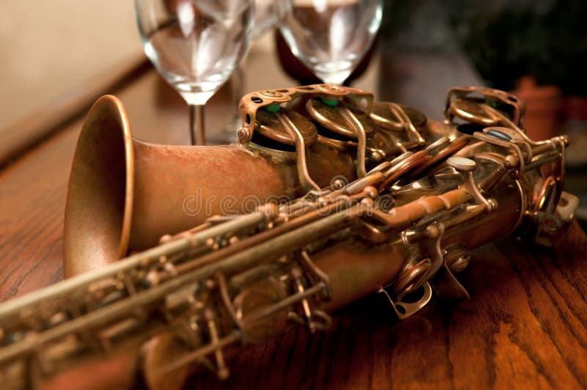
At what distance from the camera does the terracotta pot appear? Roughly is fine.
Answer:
1.46m
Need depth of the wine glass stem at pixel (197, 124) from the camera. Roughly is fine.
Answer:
0.86m
